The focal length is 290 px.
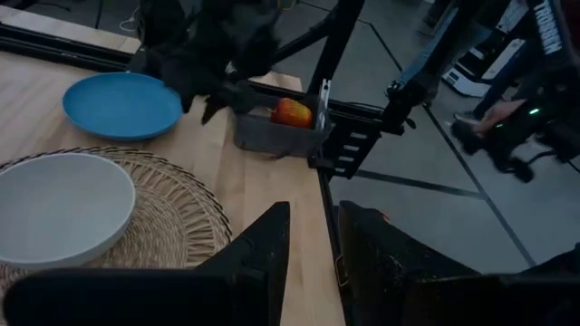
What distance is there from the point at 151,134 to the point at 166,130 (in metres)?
0.03

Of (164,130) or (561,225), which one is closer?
(164,130)

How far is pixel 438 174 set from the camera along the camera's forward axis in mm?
2423

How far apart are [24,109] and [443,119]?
3.51 m

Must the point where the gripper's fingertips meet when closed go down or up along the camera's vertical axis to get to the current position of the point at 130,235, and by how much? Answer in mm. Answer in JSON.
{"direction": "down", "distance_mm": 78}

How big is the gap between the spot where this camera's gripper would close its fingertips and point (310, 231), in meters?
0.41

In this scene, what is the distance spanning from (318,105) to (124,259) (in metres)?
0.48

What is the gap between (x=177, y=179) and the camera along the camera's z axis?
1.612 feet

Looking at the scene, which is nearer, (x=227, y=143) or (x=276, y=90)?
(x=227, y=143)

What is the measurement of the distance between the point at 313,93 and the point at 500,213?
2.33m

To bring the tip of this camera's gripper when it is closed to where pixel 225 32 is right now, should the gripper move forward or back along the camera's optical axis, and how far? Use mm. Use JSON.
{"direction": "forward", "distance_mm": 251}

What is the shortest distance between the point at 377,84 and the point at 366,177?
1578mm

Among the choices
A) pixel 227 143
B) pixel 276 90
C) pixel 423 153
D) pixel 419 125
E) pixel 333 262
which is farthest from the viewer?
pixel 419 125

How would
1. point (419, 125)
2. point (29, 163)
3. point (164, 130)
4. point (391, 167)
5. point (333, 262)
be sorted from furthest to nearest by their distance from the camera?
point (419, 125) > point (391, 167) > point (164, 130) > point (333, 262) > point (29, 163)

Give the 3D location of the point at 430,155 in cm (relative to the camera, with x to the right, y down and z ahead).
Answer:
(123.2, -9.5, 260.9)

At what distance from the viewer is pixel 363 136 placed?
32.00 inches

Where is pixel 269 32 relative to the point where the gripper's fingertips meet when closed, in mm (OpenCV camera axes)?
(-38, -186, 255)

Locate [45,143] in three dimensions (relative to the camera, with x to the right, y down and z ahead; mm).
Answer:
(-399, -36, 470)

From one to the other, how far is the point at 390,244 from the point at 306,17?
4.57 meters

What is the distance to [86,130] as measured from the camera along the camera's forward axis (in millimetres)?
487

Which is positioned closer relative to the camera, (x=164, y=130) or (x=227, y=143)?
(x=164, y=130)

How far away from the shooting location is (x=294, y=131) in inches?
22.98

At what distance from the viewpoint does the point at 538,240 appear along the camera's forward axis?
2208 mm

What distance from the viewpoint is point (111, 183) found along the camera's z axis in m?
0.40

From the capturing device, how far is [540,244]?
2.18 meters

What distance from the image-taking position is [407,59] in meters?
4.05

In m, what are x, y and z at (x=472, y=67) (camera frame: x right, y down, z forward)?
(2.244, -1.224, 3.612)
